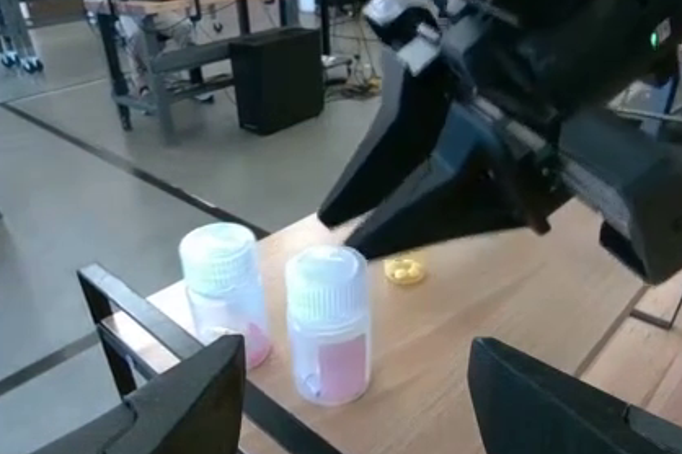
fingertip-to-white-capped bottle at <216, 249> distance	12.0cm
